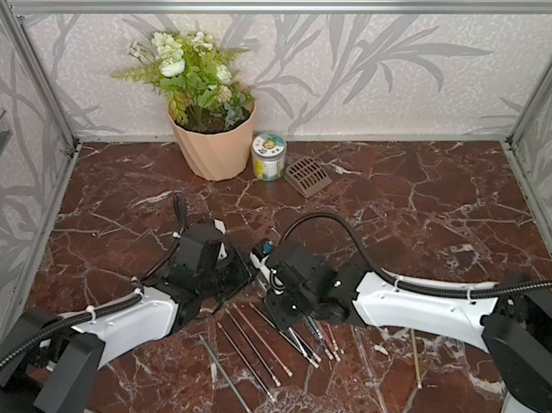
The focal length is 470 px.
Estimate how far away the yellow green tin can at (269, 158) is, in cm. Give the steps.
Actual size ≈ 11.5 cm
Edge pixels: (269, 134), (269, 181)
Apparent size = 181 - 134 = 47 px
Distance = focal length * actual size / apparent size = 470 * 11.5 / 47 = 115.0 cm
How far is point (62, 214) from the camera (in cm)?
108.7
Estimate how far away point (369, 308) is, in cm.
60.0
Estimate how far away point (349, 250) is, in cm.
102.3
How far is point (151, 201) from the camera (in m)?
1.11
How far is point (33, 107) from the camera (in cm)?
110.9
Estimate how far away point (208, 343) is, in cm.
88.7
